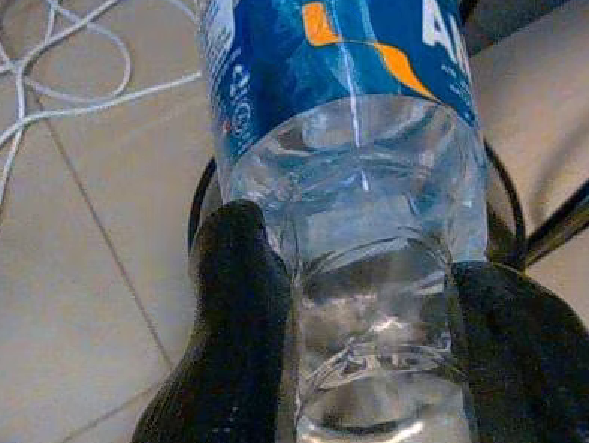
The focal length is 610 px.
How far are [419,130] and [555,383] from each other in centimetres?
6.0

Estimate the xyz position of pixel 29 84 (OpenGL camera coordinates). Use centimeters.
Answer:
(-34.2, 17.7, -79.4)

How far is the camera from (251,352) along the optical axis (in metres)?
0.067

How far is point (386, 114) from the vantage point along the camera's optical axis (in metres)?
0.109

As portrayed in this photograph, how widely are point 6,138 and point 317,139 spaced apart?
0.764m

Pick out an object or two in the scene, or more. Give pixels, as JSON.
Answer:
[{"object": "clear plastic water bottle", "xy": [341, 136]}]

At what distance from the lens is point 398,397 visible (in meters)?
0.096

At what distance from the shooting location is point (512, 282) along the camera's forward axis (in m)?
0.086

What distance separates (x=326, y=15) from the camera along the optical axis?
0.367 ft

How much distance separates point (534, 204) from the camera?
622 millimetres

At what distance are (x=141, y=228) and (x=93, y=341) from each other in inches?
5.47

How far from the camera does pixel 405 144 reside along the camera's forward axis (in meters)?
0.111

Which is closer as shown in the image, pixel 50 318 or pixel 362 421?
pixel 362 421

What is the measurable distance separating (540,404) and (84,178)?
2.448 feet

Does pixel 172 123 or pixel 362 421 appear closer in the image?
pixel 362 421

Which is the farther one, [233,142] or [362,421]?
[233,142]

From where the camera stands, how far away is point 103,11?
0.818 m

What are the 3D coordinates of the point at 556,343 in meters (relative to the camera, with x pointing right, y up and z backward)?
(0.030, -0.014, -0.067)
